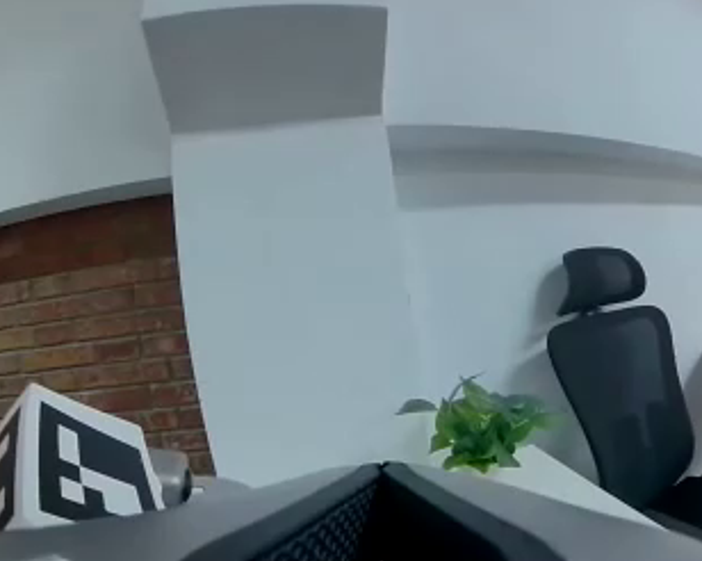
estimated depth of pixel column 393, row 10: 67.4 cm
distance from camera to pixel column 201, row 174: 59.6 cm
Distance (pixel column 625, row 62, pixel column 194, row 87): 119.0 cm
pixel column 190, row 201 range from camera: 59.2 cm
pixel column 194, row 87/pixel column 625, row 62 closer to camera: pixel column 194, row 87
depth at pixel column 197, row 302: 58.6 cm
